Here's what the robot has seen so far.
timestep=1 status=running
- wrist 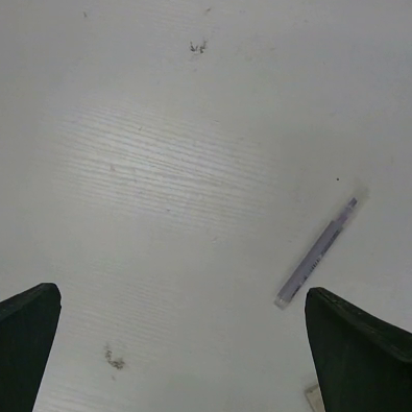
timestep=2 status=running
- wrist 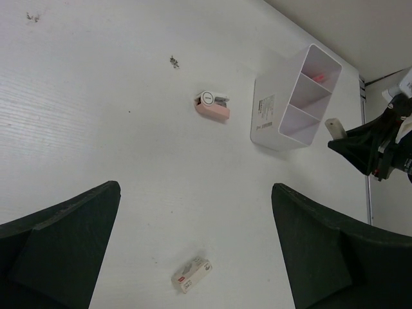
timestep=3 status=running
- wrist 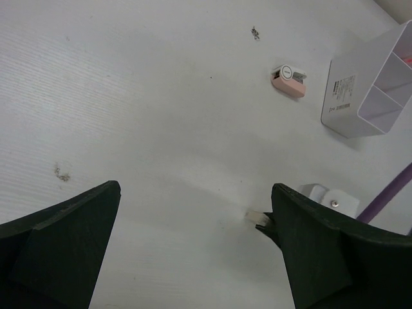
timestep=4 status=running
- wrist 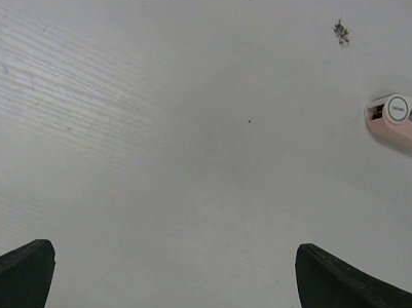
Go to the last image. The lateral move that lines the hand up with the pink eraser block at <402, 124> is 189 millimeters right.
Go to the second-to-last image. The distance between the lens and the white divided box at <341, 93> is 443 millimeters.
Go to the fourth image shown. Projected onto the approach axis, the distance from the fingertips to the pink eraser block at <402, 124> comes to 189 millimeters.
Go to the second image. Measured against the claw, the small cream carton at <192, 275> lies left.
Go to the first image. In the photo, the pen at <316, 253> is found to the right of the gripper.
